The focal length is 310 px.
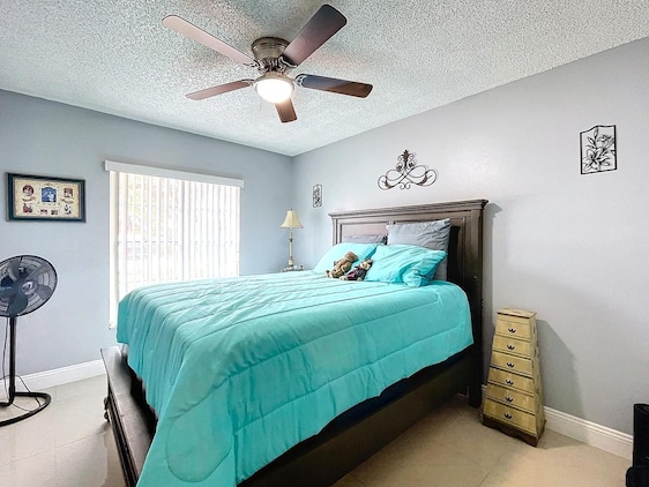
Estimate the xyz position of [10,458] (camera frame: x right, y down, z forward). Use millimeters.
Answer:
(-1825, 1252, 1828)

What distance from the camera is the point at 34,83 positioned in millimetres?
2411

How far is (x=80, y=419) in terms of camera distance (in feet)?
7.39

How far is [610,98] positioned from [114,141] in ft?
13.3

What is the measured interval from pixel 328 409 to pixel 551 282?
186 cm

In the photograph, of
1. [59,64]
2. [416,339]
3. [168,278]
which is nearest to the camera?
[416,339]

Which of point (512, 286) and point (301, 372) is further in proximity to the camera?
point (512, 286)

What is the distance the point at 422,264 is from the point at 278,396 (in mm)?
1497

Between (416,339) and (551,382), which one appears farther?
(551,382)

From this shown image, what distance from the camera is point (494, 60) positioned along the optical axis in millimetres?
2061

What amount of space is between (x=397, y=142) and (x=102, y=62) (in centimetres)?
255

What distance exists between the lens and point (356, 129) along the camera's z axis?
347 centimetres

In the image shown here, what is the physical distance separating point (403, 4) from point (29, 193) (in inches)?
127

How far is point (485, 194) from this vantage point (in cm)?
252

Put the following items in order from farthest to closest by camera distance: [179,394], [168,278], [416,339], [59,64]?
1. [168,278]
2. [59,64]
3. [416,339]
4. [179,394]

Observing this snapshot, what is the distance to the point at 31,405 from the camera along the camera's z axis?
2431mm

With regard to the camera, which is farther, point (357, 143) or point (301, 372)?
point (357, 143)

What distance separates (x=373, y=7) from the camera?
158 cm

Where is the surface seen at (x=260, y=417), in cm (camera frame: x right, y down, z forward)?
(-23, 62, 111)

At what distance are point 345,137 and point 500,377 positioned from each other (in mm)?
2905

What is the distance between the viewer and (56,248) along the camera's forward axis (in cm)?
279

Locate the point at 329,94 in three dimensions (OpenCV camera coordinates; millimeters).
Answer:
(45, -1265, 2579)

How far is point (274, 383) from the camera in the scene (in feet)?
3.77
